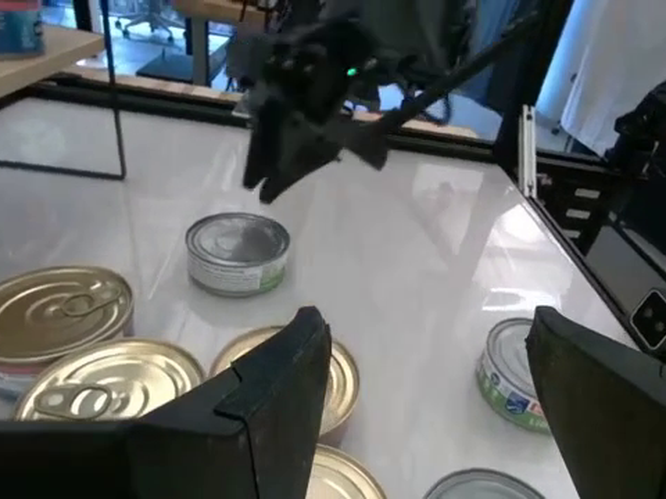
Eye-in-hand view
* **nearest fingertip candidate the gold pull-tab tin at (343, 386) vs the gold lid at (58, 307):** gold pull-tab tin
* **the silver tin at (482, 478) left or right of hand:** right
* **the silver tin at (482, 478) vertical offset from gripper line, gripper frame (cm):** down 14
* **the silver-lidded tin at (237, 241) distance along gripper axis (cm):** 26
